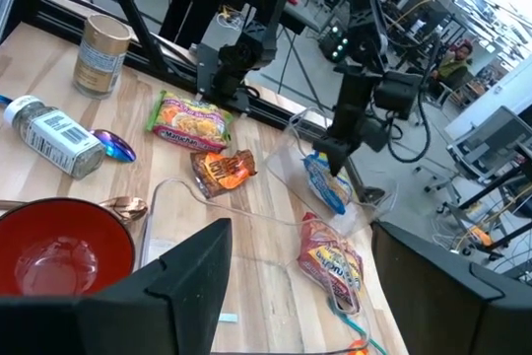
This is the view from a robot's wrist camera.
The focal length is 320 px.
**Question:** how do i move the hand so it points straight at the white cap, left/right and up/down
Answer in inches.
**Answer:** The offset is 12.1 inches to the left and 0.3 inches up.

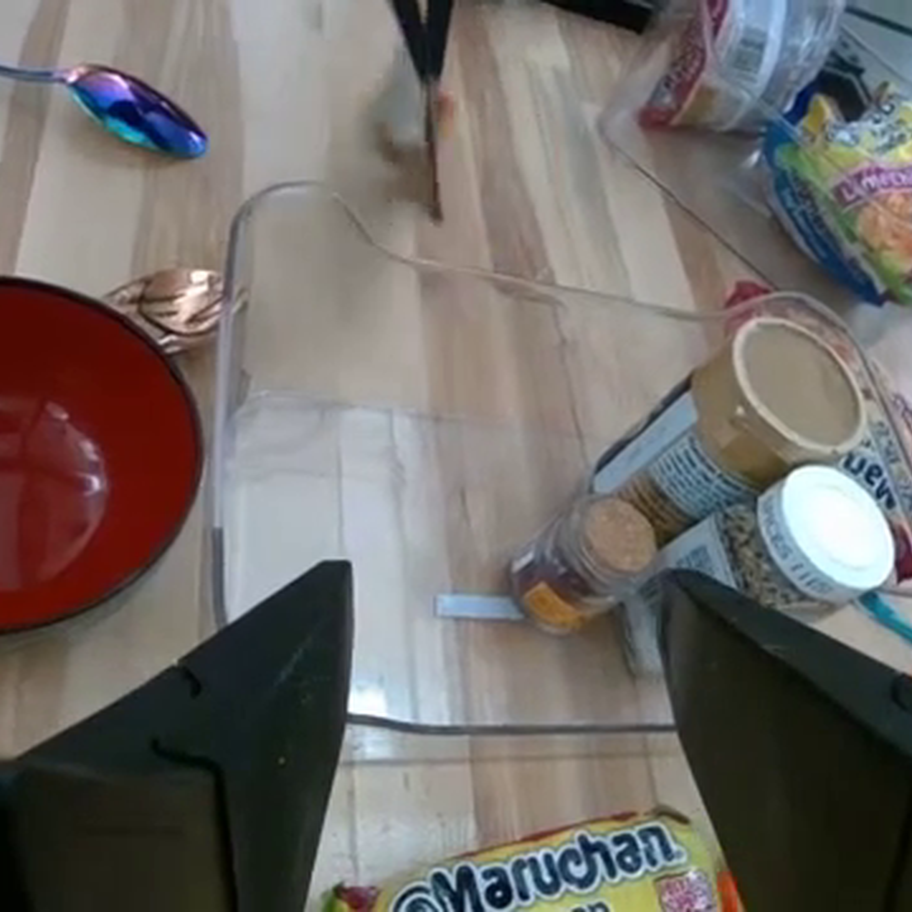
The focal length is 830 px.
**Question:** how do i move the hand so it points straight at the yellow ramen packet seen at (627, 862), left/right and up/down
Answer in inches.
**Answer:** The offset is 2.0 inches to the right and 6.2 inches down.

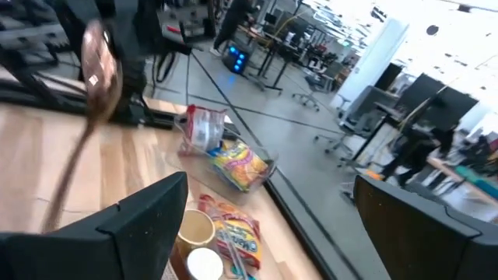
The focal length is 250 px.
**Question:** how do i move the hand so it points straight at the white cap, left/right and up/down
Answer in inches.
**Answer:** The offset is 2.5 inches to the left and 7.4 inches down.

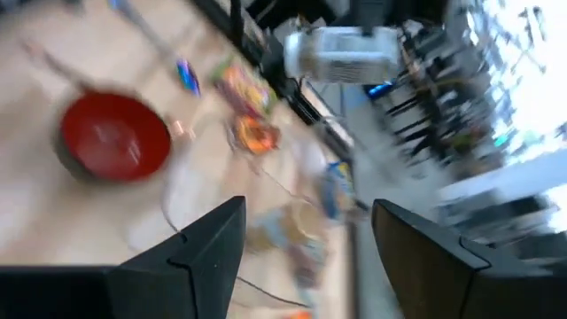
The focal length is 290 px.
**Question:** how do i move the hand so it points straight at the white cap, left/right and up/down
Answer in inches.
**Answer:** The offset is 0.1 inches to the left and 2.5 inches up.

